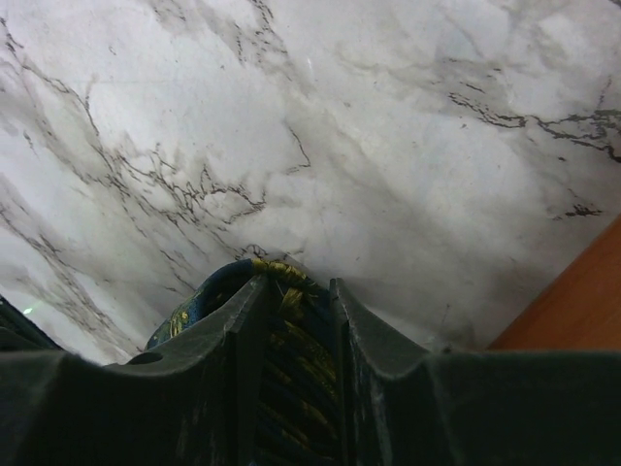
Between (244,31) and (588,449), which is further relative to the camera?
(244,31)

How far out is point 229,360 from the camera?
8.8 centimetres

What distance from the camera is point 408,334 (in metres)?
0.147

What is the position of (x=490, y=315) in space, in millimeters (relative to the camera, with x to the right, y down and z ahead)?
(60, 27, 129)

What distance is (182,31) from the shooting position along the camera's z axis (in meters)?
0.133

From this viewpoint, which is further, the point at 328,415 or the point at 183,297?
the point at 183,297

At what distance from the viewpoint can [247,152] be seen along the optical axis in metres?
0.143

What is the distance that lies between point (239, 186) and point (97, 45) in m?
0.081

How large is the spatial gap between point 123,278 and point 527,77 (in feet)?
0.689

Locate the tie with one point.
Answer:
[199, 302]

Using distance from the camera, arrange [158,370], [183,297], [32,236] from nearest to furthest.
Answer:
[158,370] < [183,297] < [32,236]

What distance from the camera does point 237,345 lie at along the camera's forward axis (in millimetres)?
94

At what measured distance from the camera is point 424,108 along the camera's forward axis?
4.34 inches

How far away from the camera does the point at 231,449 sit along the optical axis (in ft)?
0.292

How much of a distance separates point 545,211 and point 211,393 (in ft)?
0.330

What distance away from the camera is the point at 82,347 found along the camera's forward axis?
274 mm

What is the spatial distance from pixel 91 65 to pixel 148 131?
0.036 metres

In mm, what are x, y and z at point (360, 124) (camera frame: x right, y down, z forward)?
(15, -35, 120)
